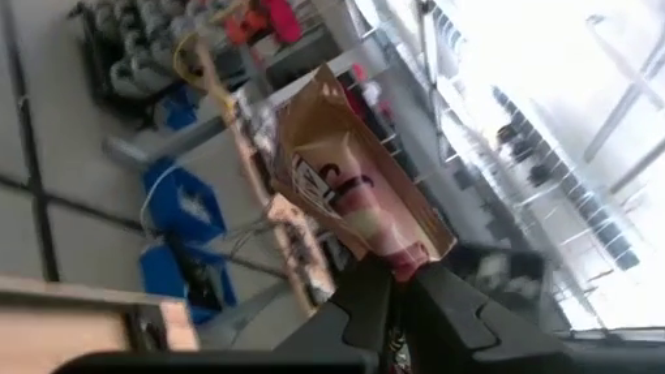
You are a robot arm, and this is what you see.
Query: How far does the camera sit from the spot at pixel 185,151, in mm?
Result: Around 2994 mm
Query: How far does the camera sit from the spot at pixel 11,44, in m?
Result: Around 2.32 m
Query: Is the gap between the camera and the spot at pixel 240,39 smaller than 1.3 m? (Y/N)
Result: N
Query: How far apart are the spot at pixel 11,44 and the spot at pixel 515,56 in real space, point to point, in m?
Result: Around 3.64 m
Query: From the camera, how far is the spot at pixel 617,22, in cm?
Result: Around 259 cm
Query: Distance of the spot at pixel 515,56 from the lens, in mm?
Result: Around 3714 mm
